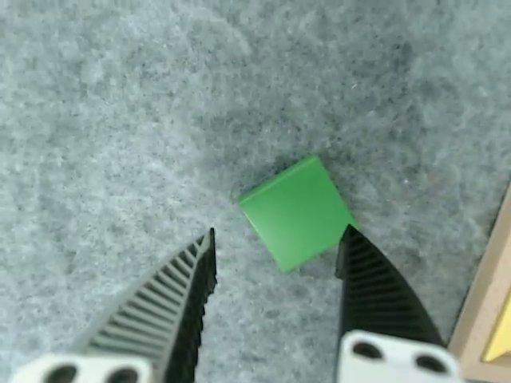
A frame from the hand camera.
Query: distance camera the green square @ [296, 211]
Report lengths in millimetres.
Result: 140 millimetres.
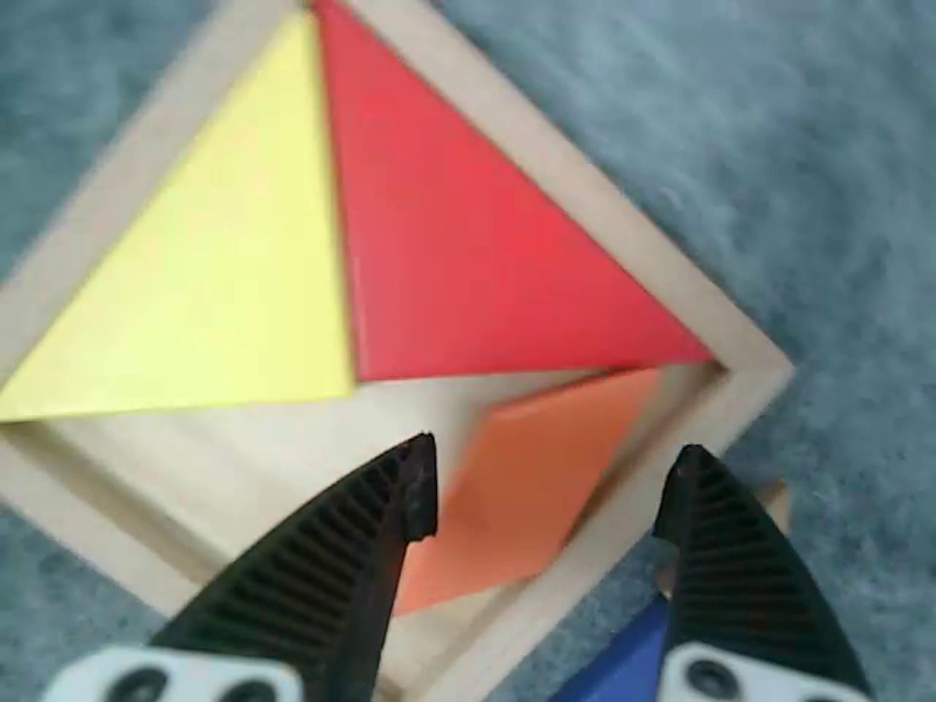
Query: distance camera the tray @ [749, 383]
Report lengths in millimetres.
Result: 131 millimetres.
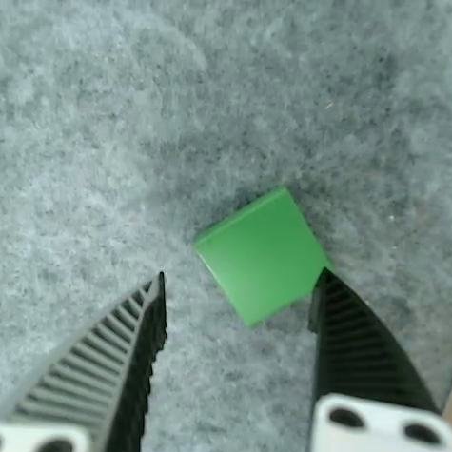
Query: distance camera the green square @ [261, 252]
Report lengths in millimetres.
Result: 140 millimetres.
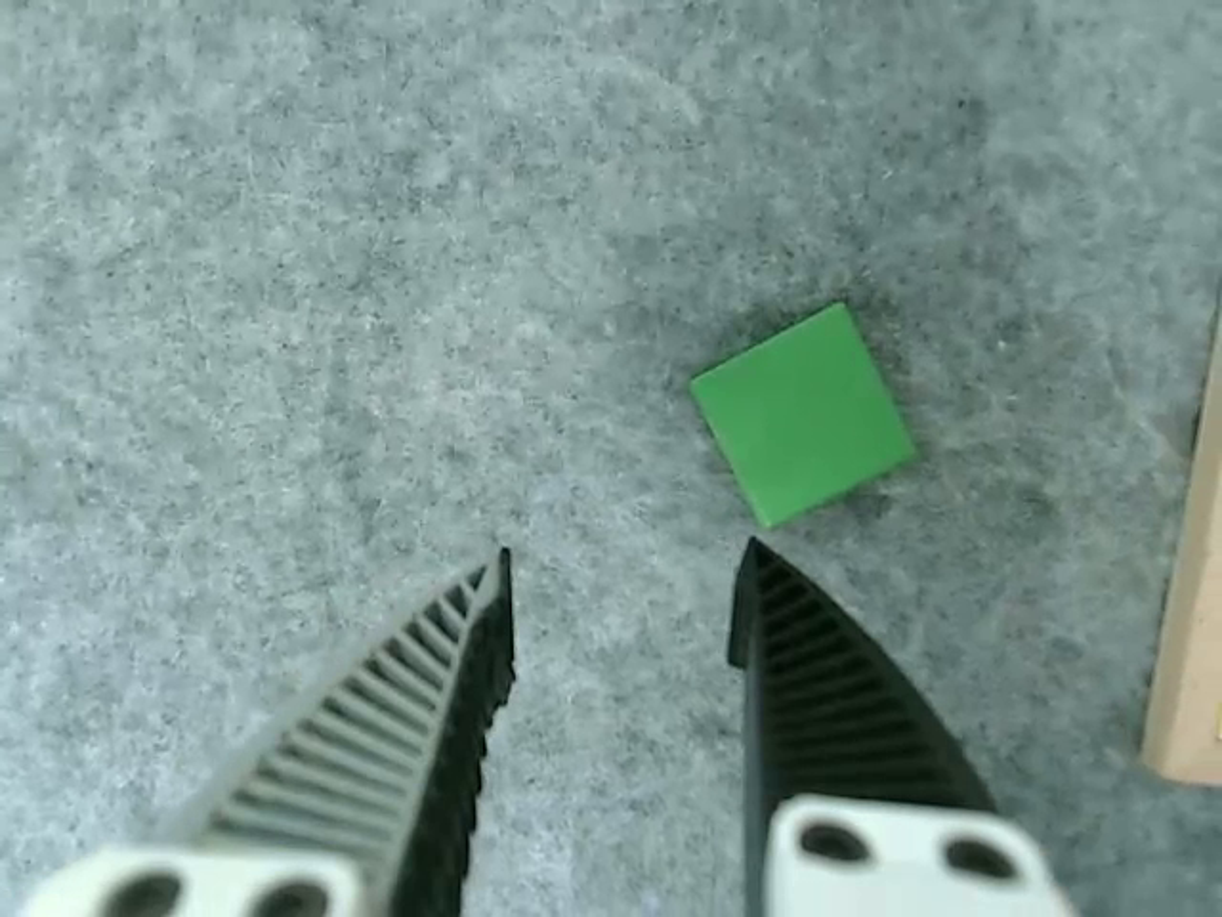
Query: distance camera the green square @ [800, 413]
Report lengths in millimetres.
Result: 179 millimetres.
